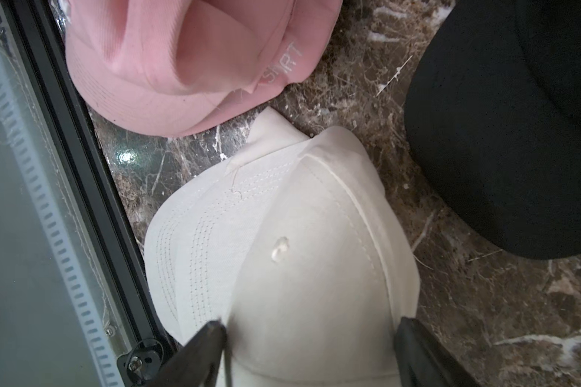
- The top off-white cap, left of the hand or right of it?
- left
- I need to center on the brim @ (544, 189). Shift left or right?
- right
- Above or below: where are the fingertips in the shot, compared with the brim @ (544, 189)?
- below
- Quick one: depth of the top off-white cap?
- about 95 mm
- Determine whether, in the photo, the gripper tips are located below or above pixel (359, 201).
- below
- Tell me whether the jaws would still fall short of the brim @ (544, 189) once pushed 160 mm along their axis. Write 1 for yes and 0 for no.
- 0
